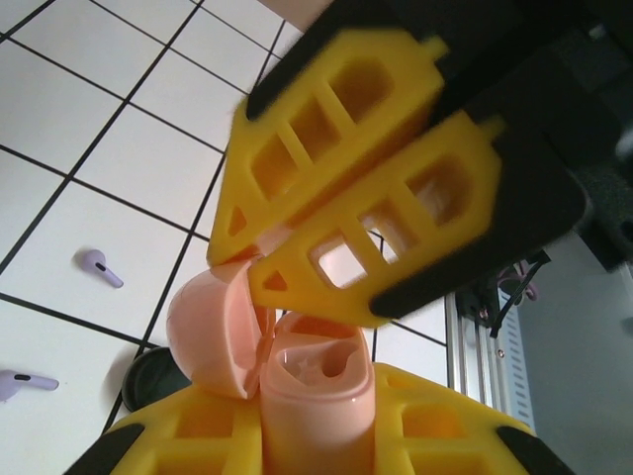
What depth would a depth sensor at the camera report for the swung-open lid at (213, 336)? Round it.
Around 6 cm.
What depth would a depth sensor at the camera report for the pink charging case at (316, 401)? Round it.
Around 6 cm.
What depth would a depth sensor at the camera report for the spot at (97, 65)? Round it.
Around 36 cm.
